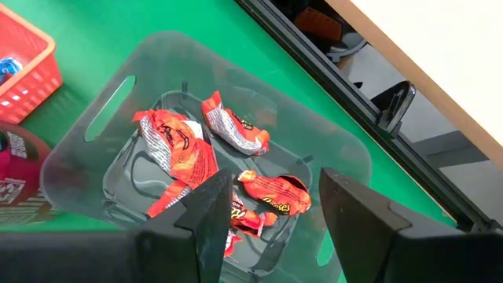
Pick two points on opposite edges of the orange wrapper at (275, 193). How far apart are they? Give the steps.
Real size ≈ 6.3 cm
Edges: (245, 189), (310, 198)
Size in pixels = √((310 - 245)² + (198 - 189)²) = 66 px
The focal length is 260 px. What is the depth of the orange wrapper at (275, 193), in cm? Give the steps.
Distance = focal length · real size / size in pixels = 260 · 6.3 / 66 = 24.8 cm
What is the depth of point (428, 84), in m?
0.33
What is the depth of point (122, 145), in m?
0.23
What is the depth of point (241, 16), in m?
0.30
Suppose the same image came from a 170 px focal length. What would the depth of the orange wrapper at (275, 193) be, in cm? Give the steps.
Distance = focal length · real size / size in pixels = 170 · 6.3 / 66 = 16.2 cm
